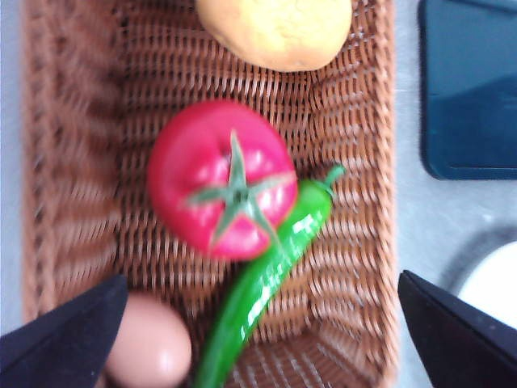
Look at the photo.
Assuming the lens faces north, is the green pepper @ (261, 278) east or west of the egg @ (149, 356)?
east
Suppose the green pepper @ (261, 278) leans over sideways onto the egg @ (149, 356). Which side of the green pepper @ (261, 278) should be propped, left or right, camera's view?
left
